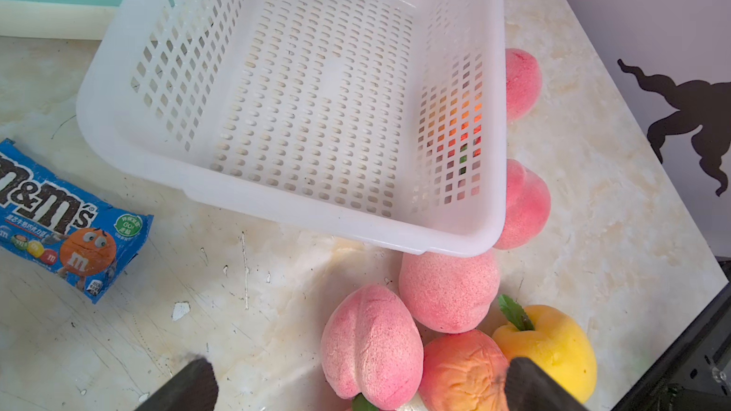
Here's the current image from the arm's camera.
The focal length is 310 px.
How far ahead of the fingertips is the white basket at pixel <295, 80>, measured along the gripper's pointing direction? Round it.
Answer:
11 inches
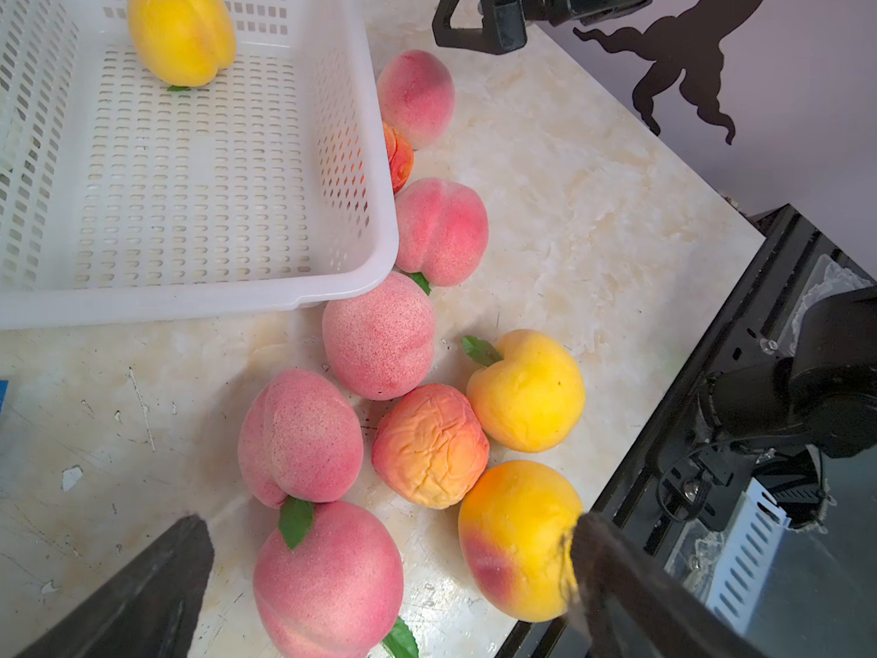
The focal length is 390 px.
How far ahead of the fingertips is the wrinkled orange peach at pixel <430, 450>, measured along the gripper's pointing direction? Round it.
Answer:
4 inches
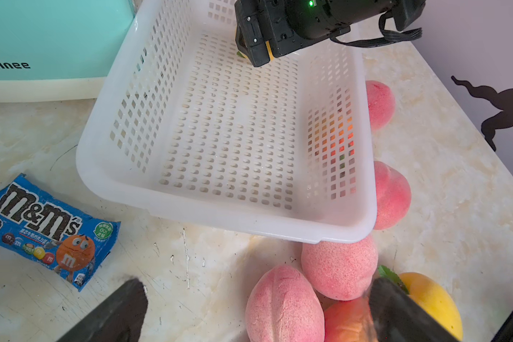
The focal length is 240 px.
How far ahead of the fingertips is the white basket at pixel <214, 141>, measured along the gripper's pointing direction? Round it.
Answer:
9 inches
